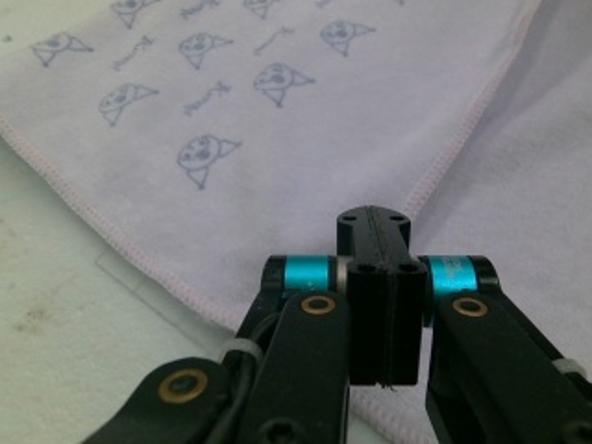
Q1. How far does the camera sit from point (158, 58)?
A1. 22.2cm

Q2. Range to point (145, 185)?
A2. 18.2cm

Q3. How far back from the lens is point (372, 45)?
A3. 21.5cm

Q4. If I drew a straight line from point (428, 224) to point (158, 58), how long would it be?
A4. 16.8cm

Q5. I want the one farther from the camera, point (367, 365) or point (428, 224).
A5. Point (428, 224)

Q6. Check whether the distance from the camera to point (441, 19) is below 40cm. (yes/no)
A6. Yes

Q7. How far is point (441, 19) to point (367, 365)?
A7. 21.1cm

